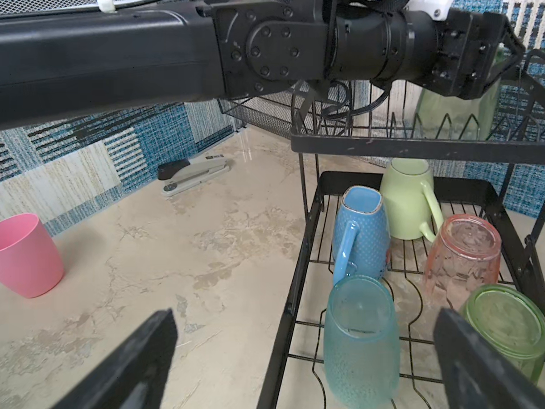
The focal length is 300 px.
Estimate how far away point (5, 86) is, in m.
0.170
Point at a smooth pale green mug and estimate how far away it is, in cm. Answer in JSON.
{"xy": [406, 196], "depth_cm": 44.2}
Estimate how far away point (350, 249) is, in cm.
37.3
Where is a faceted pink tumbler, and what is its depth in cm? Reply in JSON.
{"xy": [461, 256], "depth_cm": 33.8}
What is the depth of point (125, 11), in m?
0.190
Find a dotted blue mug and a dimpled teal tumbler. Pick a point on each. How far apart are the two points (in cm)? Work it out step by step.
Dotted blue mug: at (362, 233), depth ~ 37.8 cm
Dimpled teal tumbler: at (360, 344), depth ~ 25.0 cm
Difference across the image ~ 6.4 cm
Depth difference = 37.8 - 25.0 = 12.8 cm
Distance = sqrt(difference across the image**2 + depth difference**2) = sqrt(6.4**2 + 12.8**2) = 14.3 cm
